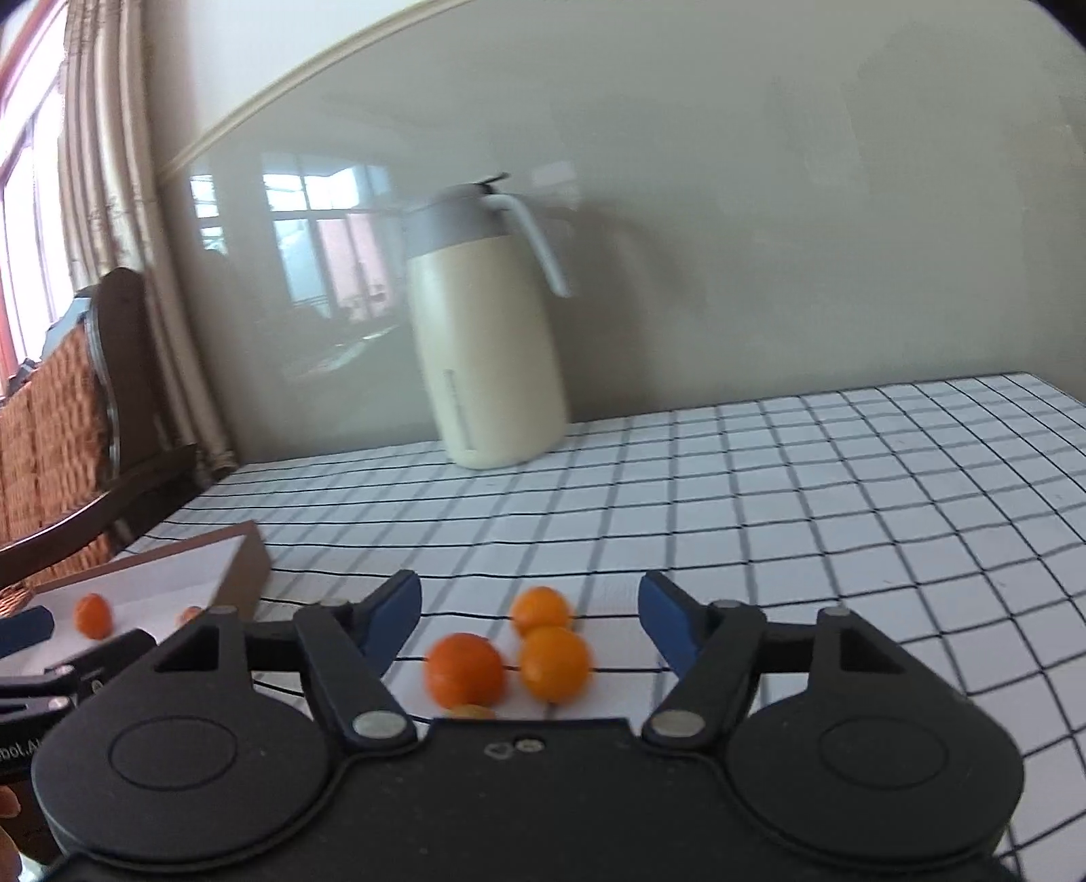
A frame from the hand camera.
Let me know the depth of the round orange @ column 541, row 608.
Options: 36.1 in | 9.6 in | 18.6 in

9.6 in

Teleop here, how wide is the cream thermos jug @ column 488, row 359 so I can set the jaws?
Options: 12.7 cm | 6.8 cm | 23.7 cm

12.7 cm

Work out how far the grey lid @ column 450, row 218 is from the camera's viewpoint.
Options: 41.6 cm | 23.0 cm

41.6 cm

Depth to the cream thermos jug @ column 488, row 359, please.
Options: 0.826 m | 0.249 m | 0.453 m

0.453 m

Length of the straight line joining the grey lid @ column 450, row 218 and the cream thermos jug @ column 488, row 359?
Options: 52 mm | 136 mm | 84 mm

136 mm

